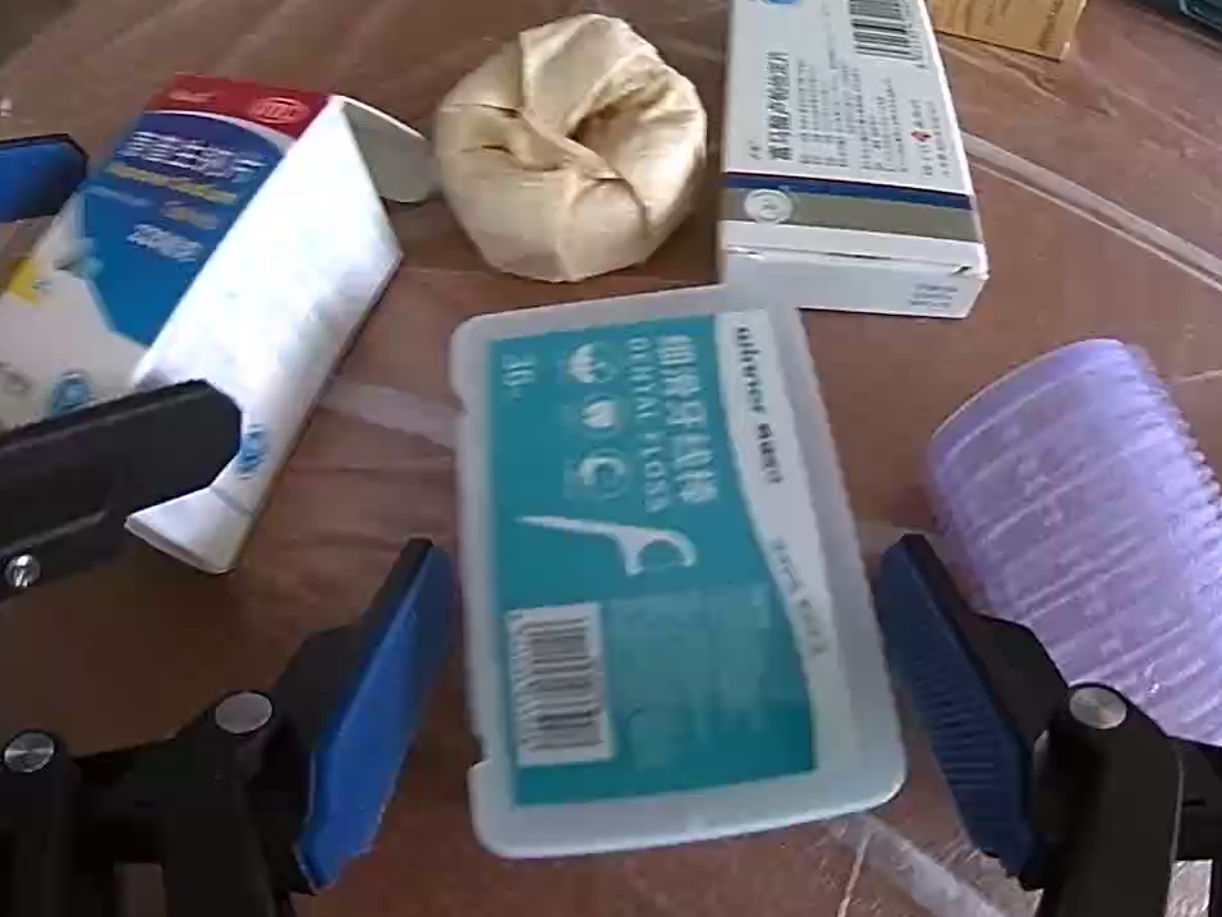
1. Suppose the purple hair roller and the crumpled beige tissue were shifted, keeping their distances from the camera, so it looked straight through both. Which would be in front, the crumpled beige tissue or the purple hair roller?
The purple hair roller
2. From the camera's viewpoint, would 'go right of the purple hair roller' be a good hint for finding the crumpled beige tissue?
No
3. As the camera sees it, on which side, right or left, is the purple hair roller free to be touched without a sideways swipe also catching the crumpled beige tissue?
Right
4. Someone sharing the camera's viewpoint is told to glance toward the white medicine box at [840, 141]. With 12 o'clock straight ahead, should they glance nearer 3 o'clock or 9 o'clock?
3 o'clock
